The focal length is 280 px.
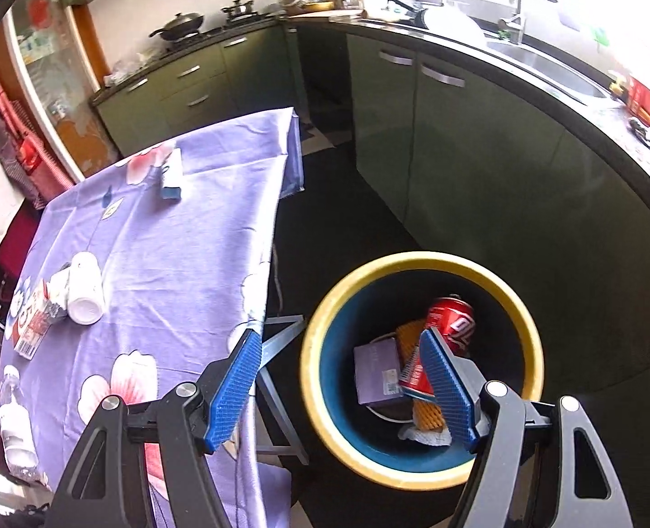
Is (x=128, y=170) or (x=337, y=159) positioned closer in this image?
(x=128, y=170)

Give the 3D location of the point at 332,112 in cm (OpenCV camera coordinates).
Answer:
(2.8, -74.5, 123.0)

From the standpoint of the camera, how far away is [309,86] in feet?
4.390

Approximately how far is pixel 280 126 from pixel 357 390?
0.363 meters

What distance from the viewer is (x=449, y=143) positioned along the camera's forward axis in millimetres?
578

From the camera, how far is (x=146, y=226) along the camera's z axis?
12.08 inches

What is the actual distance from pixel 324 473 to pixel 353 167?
1.326m

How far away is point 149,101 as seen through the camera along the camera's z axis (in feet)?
4.160

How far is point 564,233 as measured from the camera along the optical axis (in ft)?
1.167

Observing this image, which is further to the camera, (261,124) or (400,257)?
(261,124)

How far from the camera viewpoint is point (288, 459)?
2.307 ft

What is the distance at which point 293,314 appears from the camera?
38.02 inches

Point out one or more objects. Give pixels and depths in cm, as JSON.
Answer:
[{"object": "purple box", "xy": [378, 373], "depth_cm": 31.7}, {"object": "red can", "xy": [452, 322], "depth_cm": 26.4}, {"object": "yellow-rimmed bin", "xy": [423, 468], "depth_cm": 18.6}, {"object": "orange wrapper", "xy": [410, 333], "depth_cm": 33.2}]

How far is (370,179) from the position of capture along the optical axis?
1.180 m

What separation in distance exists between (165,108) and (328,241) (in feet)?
4.572

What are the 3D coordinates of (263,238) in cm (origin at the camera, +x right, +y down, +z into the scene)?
(-5.7, -2.4, 25.5)

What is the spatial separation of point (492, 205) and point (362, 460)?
0.569m
